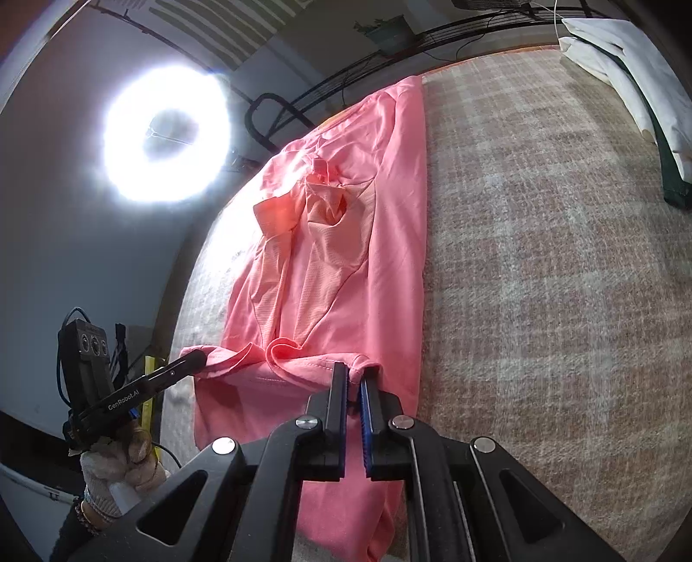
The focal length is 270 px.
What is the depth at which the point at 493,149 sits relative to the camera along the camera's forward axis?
0.136 metres

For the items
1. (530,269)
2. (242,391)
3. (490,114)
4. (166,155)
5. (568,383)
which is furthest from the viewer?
(166,155)

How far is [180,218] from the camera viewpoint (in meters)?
2.173

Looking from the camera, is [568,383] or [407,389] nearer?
[568,383]

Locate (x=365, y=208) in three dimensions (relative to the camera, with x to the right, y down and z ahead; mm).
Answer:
(13, -68, 190)

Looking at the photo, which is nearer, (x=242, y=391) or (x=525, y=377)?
(x=525, y=377)

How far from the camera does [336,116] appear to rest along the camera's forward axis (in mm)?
321

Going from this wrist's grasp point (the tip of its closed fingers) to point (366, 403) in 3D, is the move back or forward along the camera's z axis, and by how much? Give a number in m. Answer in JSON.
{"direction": "back", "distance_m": 0.040}

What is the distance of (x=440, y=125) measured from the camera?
176 millimetres

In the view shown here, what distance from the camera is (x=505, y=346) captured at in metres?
0.102

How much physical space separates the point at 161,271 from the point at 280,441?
2.674m

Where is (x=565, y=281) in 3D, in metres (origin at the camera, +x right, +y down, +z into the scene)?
(0.100, -0.009, 0.091)

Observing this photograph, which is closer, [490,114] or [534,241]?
[534,241]

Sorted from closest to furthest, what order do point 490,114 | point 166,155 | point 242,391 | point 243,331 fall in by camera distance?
point 490,114, point 242,391, point 243,331, point 166,155

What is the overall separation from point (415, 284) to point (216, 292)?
29.6cm

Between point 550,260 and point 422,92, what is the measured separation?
23.3 centimetres

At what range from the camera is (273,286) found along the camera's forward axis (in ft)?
0.772

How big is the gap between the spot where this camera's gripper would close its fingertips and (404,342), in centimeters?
3.2

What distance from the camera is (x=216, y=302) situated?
0.324 m

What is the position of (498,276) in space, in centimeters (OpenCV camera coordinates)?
(7.3, -1.2, 11.4)

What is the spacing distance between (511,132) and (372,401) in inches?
7.38

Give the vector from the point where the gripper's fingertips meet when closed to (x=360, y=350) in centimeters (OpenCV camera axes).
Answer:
(0.6, -0.8, 2.0)

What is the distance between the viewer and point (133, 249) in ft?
5.944

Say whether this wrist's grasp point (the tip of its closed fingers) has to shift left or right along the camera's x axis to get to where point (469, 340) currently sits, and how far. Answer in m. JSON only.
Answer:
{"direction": "right", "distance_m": 0.056}

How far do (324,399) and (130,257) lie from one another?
2.628 m

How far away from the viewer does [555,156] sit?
0.104 metres

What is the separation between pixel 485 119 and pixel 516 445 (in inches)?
8.38
